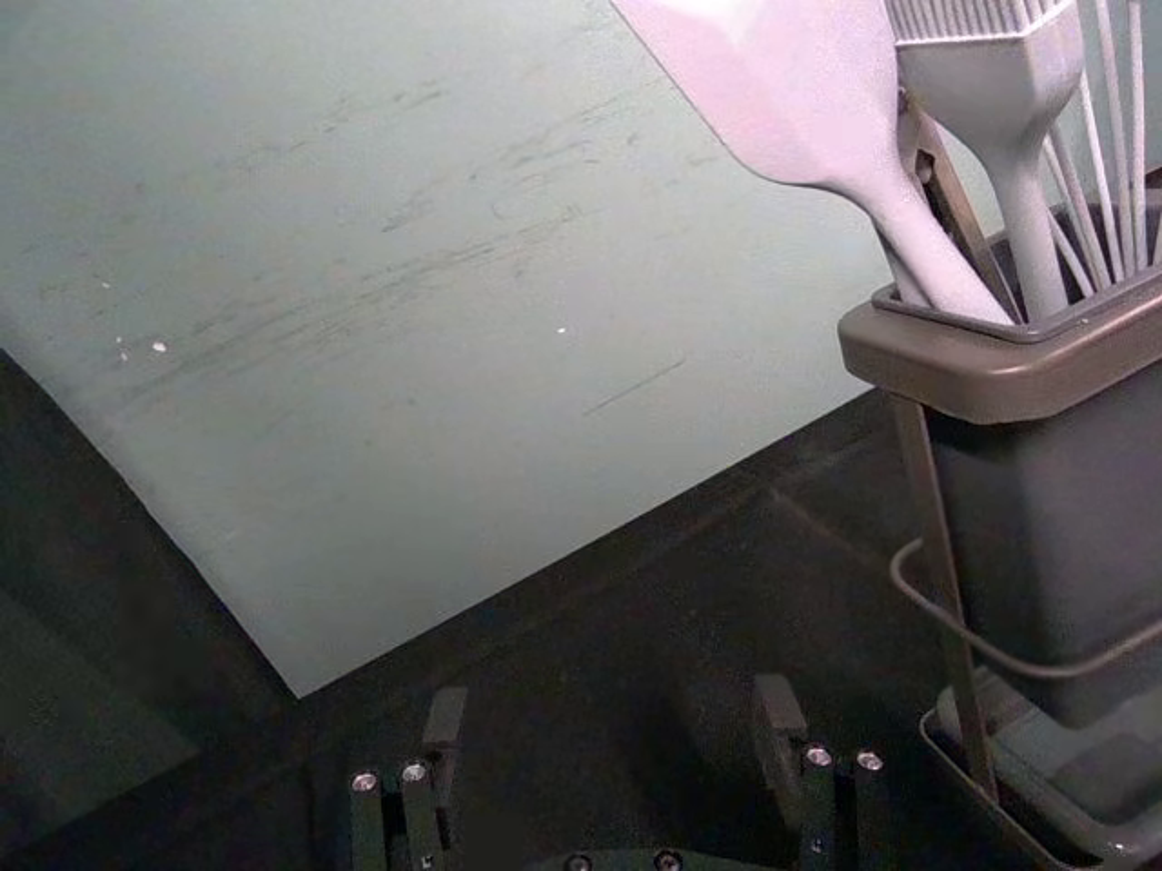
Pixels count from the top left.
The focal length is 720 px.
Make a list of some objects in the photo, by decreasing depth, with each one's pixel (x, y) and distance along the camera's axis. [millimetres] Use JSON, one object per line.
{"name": "gray utensil holder", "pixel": [1044, 438], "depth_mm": 166}
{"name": "gray silicone basting brush", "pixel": [995, 75], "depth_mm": 148}

